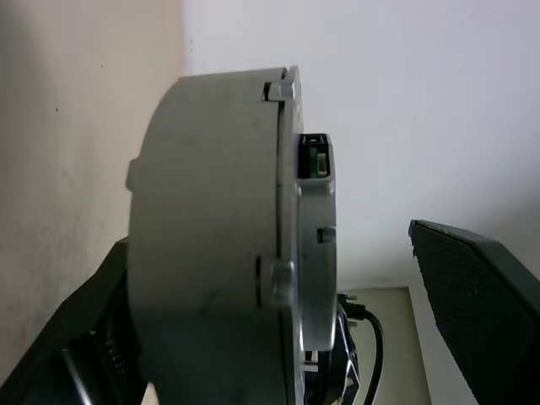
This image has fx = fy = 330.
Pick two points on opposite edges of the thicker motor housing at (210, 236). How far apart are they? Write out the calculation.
Real size ≈ 4.2 cm
Endpoints: (129, 237), (334, 235)
Size in pixels = √((334 − 129)² + (237 − 235)²) = 205 px
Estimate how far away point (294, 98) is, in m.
0.071
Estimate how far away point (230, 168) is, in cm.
6.3
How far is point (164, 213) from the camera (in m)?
0.062
